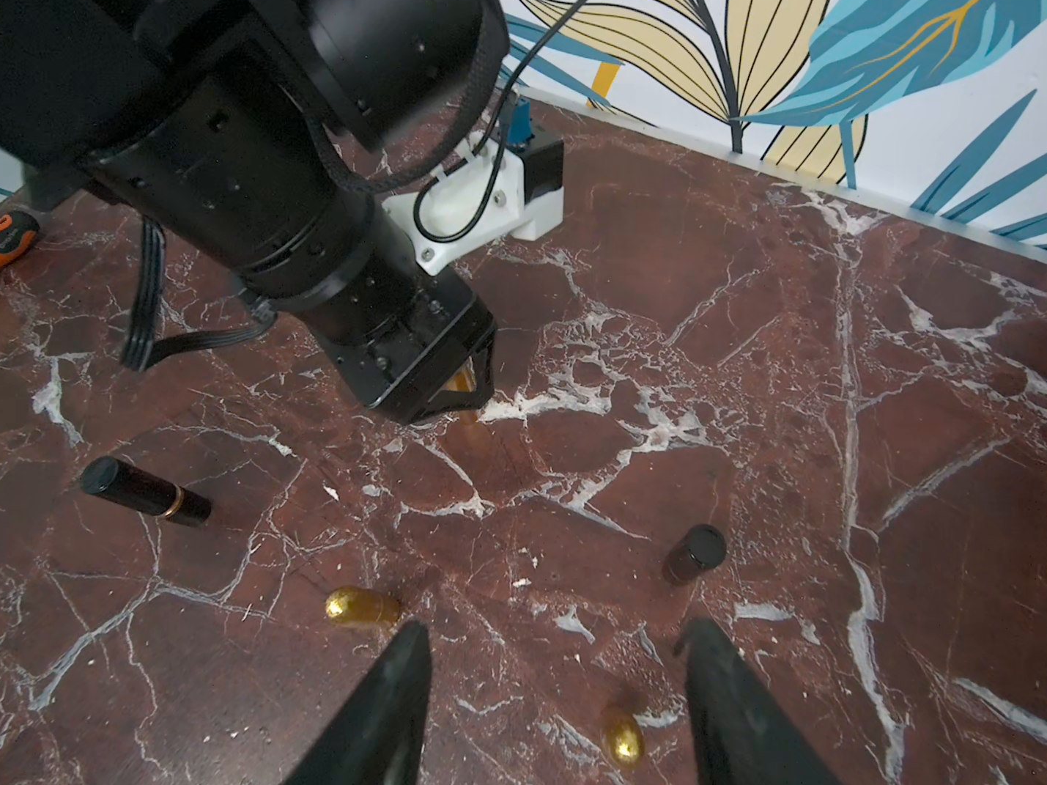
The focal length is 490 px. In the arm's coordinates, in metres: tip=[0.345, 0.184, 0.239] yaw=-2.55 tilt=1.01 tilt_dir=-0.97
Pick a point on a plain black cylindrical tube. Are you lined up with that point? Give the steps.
Plain black cylindrical tube: at (113, 478)
Going straight down, the gripper lands at: (558, 674)
Gap right in the image: about -0.242 m
Gap up in the image: about 0.081 m
Image right, in the arm's axes = (cos(yaw), sin(yaw)) = (cos(-2.55), sin(-2.55)) = (-0.830, -0.558)
Image up, in the arm's axes = (-sin(yaw), cos(yaw)) = (0.558, -0.830)
Move = gap right * image right + gap up * image up = -0.242 * (-0.830, -0.558) + 0.081 * (0.558, -0.830) = (0.246, 0.068) m
New position = tip + move = (0.345, 0.184) + (0.246, 0.068) = (0.591, 0.252) m
Length of the move = sqrt(0.246^2 + 0.068^2) = 0.255 m
Lined up (within 0.02 m)? 0.255 >= 0.02, so no
